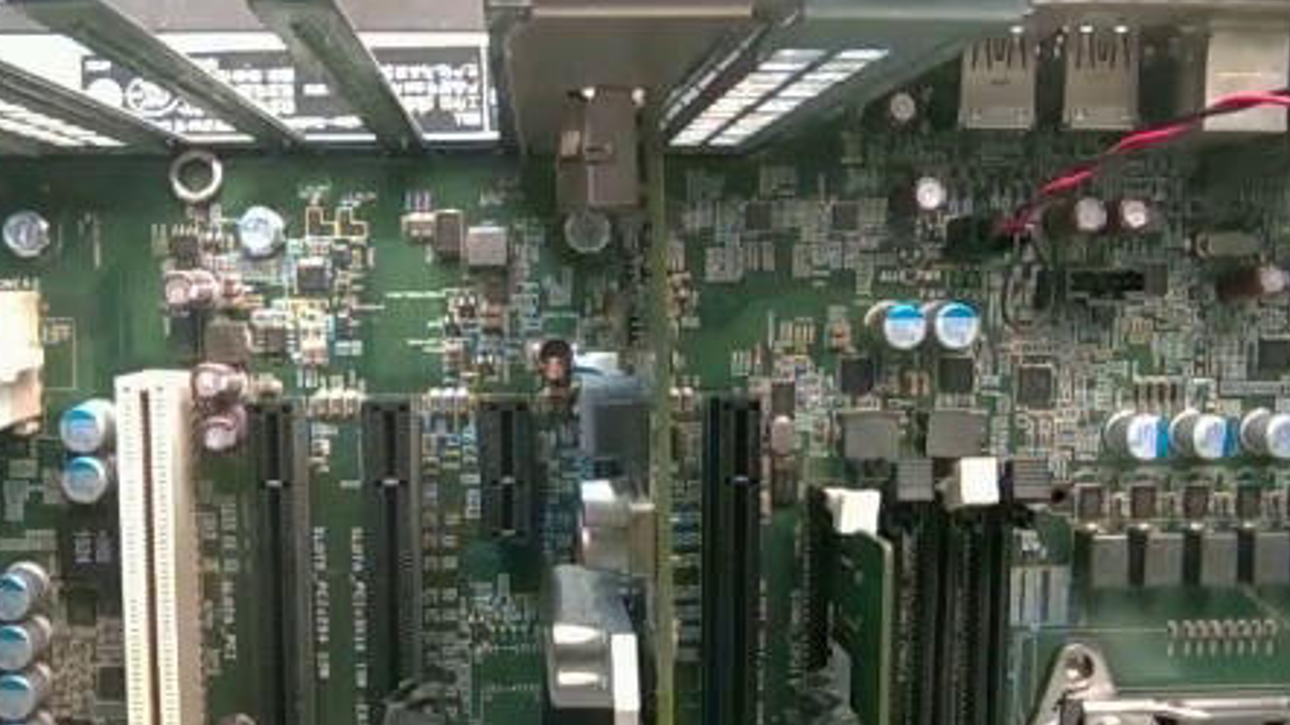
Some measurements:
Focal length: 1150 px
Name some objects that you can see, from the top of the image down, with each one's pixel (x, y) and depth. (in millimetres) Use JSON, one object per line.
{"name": "blue capacitor", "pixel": [85, 426], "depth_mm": 200}
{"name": "black PCIe slot", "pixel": [508, 461], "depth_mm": 205}
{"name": "blue capacitor", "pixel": [88, 478], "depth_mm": 201}

